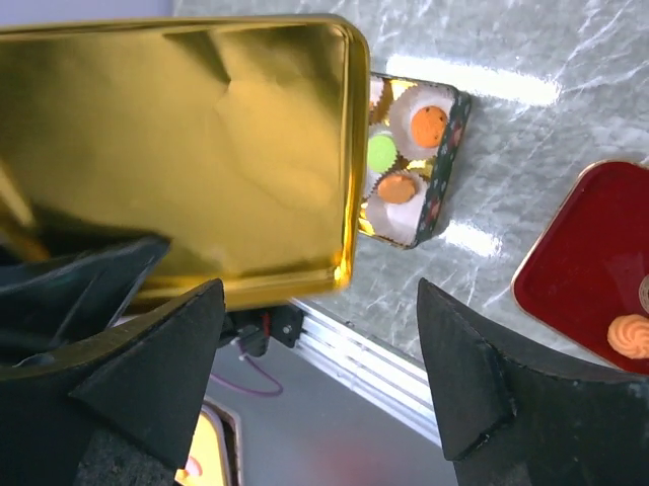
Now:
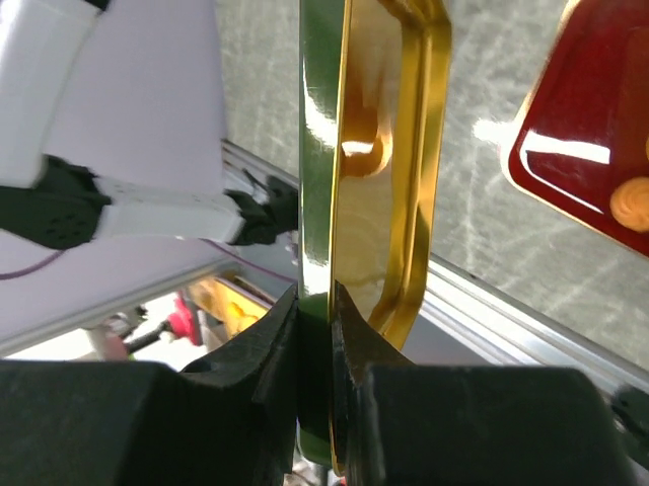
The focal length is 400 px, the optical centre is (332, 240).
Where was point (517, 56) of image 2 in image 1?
[523, 197]
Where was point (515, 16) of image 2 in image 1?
[523, 165]
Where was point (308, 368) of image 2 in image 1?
moved
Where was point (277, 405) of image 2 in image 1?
on the gripper
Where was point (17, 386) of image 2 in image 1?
on the gripper
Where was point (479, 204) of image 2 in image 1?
hidden
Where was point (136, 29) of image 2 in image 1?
hidden
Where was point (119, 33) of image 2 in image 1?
hidden
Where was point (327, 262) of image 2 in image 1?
moved
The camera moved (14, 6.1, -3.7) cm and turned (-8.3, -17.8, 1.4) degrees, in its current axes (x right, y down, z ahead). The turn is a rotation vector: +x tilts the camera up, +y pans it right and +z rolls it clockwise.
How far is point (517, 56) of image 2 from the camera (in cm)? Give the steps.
Match in image 1: (523, 197)
Lens distortion: small
With the camera's turn undone = (523, 197) rotated by (8.3, 17.8, -1.4) degrees = (718, 110)
Shift in x = 718 - 517 = 201 px
Pixels from centre = 718 - 332 = 386 px
Depth = (focal length · move right - pixels from centre · move ahead) / shift = (400 · 14 - 386 · (-3.7)) / 201 = (5600 - (-1428.2)) / 201 = 7028.2 / 201 = 35.0 cm
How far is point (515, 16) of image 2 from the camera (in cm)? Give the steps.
Match in image 1: (523, 165)
Lens distortion: small
With the camera's turn undone = (523, 165) rotated by (8.3, 17.8, -1.4) degrees = (721, 67)
Shift in x = 721 - 515 = 206 px
Pixels from centre = 721 - 332 = 389 px
Depth = (focal length · move right - pixels from centre · move ahead) / shift = (400 · 14 - 389 · (-3.7)) / 206 = (5600 - (-1439.3)) / 206 = 7039.3 / 206 = 34.2 cm
